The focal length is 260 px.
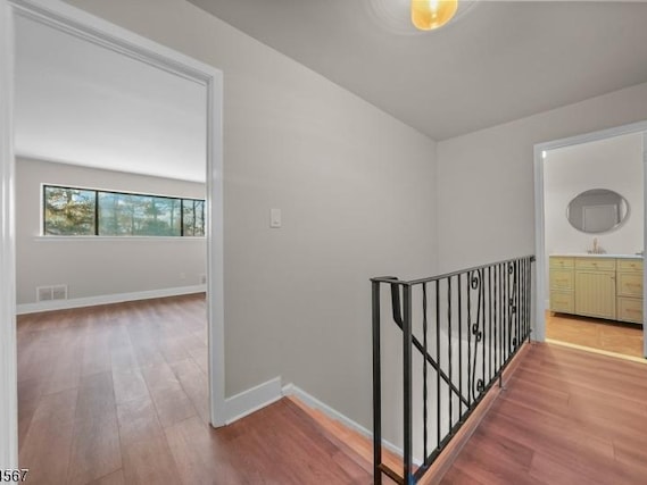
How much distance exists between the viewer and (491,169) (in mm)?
2935

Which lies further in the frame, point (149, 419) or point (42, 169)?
point (42, 169)

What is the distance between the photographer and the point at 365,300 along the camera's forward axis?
2.35m

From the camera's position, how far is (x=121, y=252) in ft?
15.8

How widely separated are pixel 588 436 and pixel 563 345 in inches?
57.8

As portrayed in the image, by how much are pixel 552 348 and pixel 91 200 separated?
22.1 ft

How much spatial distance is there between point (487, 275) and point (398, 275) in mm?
1135

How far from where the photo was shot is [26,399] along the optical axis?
1.72m

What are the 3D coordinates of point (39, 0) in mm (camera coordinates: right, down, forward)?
(-1083, -926, 1043)

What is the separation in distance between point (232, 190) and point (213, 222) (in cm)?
22

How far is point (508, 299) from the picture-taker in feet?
7.56

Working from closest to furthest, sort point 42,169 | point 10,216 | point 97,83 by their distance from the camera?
1. point 10,216
2. point 97,83
3. point 42,169

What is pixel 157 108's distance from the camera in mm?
2580

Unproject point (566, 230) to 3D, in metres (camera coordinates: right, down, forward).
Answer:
(3.71, -0.19, 3.90)

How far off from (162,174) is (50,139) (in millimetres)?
1761

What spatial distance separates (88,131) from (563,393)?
510 cm

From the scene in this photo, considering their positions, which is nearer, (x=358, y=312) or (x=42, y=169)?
(x=358, y=312)

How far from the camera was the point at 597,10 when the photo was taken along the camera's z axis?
139cm

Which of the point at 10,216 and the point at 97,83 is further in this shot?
the point at 97,83

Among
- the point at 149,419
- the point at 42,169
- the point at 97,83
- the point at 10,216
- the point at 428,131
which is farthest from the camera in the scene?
the point at 42,169

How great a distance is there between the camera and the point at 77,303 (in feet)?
14.3

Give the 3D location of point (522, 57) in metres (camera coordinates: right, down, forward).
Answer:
(1.36, -1.26, 1.76)

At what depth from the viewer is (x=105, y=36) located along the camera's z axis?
1.18 metres
